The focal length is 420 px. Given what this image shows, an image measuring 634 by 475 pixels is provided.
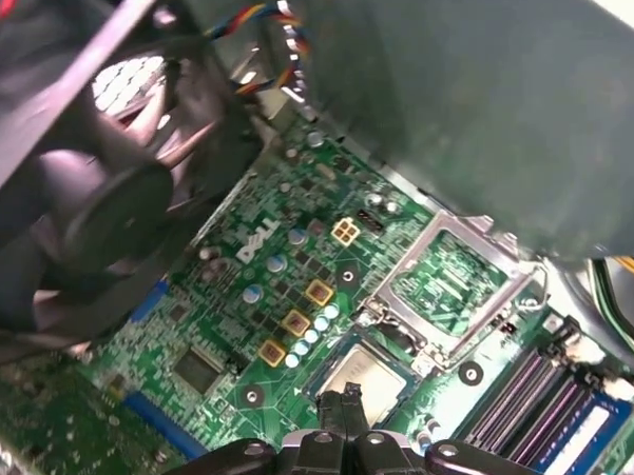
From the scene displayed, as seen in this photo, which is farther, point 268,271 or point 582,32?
point 268,271

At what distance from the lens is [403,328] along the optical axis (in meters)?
0.195

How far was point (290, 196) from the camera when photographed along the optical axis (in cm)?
21.0

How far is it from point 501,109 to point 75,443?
181 millimetres

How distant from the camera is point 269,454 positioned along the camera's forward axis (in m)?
0.094

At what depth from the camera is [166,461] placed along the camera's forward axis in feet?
0.575

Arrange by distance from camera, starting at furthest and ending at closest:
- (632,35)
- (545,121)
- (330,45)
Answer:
(330,45)
(545,121)
(632,35)

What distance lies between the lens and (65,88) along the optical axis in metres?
0.068

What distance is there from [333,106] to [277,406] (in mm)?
146

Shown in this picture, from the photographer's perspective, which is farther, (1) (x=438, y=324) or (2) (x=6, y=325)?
(1) (x=438, y=324)

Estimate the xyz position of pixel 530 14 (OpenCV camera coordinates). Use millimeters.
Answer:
(40, -42, 78)

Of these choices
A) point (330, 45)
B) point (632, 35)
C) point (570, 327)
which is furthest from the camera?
point (570, 327)

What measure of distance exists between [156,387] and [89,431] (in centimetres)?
4.5

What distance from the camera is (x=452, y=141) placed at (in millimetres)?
144

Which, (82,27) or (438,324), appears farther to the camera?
(438,324)

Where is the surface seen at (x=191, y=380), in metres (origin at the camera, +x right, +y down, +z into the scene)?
(-0.061, 0.070, 0.202)

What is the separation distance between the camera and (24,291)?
0.108 meters

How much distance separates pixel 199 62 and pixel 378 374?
0.153 meters

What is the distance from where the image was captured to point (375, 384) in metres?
0.194

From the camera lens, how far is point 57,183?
0.304 ft

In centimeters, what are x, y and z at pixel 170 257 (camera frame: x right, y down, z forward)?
(-5.6, 0.8, 15.8)
